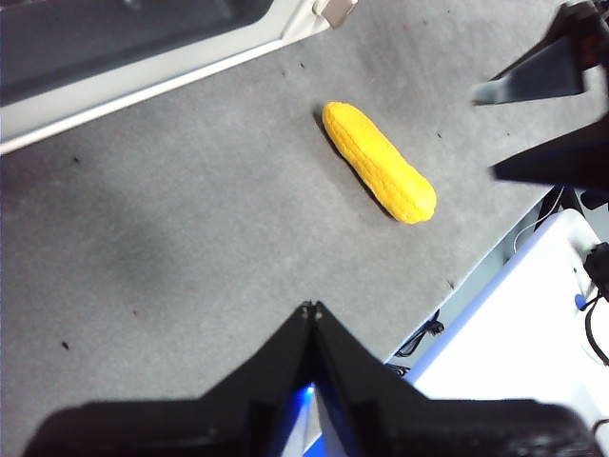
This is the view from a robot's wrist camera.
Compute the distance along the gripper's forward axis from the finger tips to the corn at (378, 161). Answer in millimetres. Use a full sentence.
Projected onto the approach axis, the distance from the fingertips to the corn at (378, 161) comes to 267 millimetres.
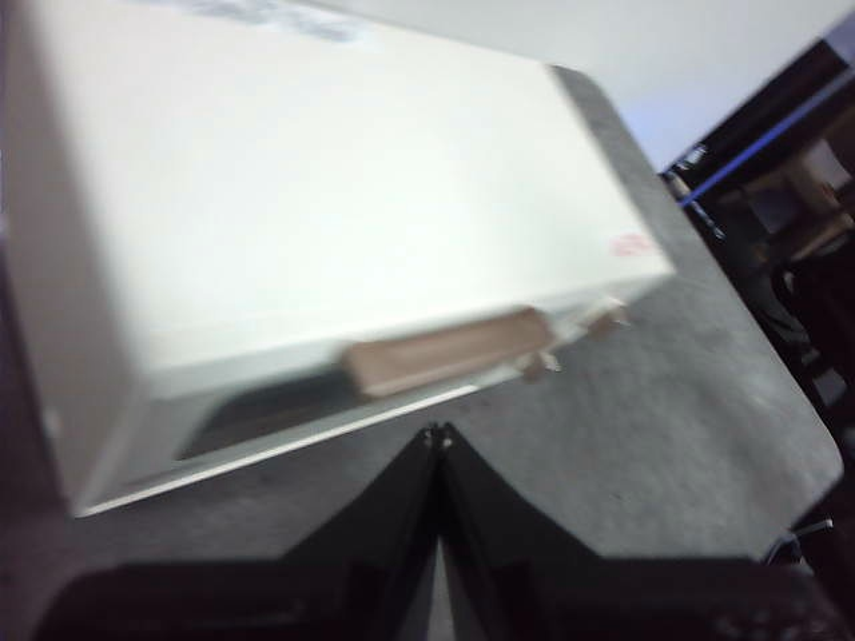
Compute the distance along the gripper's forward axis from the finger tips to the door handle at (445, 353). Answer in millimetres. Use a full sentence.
Projected onto the approach axis, the distance from the fingertips to the door handle at (445, 353) comes to 154 millimetres.
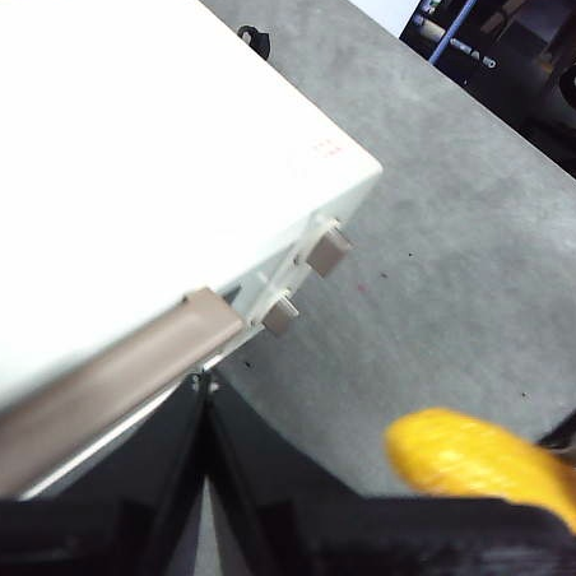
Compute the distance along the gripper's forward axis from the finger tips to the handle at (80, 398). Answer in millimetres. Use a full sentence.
Projected onto the approach axis, the distance from the fingertips to the handle at (80, 398) comes to 76 millimetres.
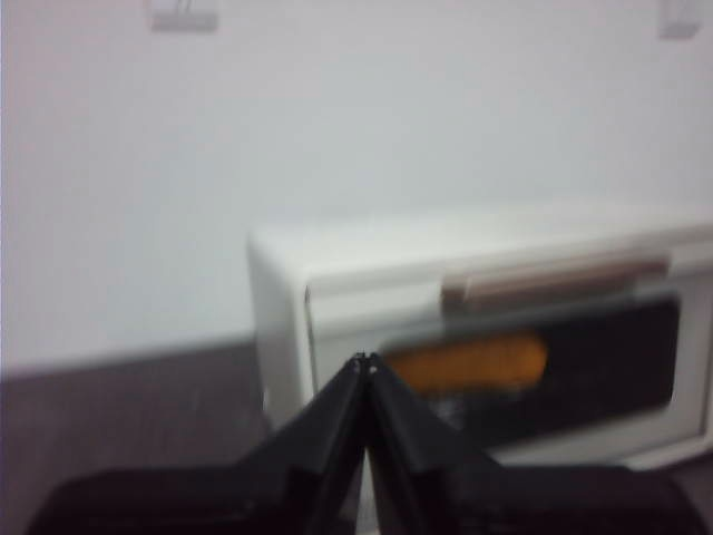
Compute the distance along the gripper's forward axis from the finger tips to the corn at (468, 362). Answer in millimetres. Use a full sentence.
Projected onto the approach axis, the distance from the fingertips to the corn at (468, 362) comes to 151 millimetres.
